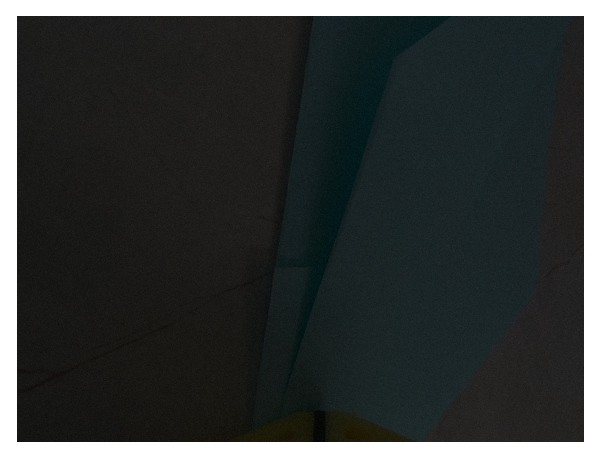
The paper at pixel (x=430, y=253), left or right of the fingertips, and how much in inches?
1.1 in to the right.
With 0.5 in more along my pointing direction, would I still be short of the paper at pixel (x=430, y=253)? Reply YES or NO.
YES.
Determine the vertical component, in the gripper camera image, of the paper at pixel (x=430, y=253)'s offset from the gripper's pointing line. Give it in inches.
1.2 in up.
